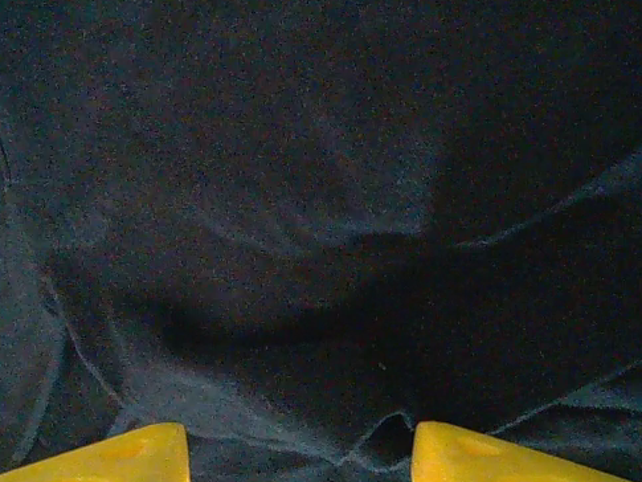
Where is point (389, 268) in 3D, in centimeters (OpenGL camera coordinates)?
(1.6, -0.6, -12.4)

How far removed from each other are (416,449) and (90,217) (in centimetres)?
12.8

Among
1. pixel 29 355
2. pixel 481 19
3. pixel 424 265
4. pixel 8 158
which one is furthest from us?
pixel 29 355

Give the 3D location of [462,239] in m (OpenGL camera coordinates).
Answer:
(0.030, 0.000, -0.111)

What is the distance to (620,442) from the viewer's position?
11.6cm

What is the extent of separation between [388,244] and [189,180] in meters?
0.06

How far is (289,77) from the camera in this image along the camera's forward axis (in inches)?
4.55

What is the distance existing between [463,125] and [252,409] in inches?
3.70

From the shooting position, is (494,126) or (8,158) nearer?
(494,126)

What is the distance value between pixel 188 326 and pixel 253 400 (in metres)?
0.04

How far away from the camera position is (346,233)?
12.4cm

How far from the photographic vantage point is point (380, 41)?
0.10 metres

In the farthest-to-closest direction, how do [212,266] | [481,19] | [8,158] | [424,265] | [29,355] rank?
[29,355] → [8,158] → [212,266] → [424,265] → [481,19]

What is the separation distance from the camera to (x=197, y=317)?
0.522 feet

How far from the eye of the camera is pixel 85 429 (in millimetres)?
266

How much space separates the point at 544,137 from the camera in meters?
0.10

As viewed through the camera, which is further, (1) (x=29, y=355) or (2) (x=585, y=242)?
(1) (x=29, y=355)

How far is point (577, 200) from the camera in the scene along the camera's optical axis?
0.322 feet

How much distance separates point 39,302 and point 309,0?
18.6 centimetres

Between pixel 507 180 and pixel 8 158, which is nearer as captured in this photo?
pixel 507 180

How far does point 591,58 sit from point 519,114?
0.01m

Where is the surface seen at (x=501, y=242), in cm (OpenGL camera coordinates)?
(3.7, 0.0, -10.8)

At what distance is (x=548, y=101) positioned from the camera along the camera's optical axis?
92 mm
